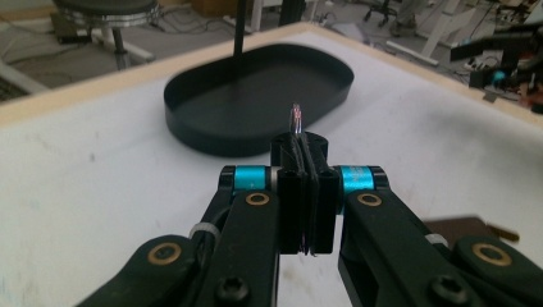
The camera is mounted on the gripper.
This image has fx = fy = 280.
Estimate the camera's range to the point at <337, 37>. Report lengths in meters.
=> The camera sees the point at <337, 37> at a depth of 0.655 m.
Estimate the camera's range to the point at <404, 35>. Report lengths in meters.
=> The camera sees the point at <404, 35> at a depth of 2.973 m.
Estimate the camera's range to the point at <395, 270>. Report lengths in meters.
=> The camera sees the point at <395, 270> at a depth of 0.051 m.
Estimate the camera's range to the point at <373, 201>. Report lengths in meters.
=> The camera sees the point at <373, 201> at a depth of 0.073 m.
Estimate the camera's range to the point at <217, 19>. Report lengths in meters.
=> The camera sees the point at <217, 19> at a depth of 2.420 m.
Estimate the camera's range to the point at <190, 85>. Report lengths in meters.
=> The camera sees the point at <190, 85> at a depth of 0.350 m.
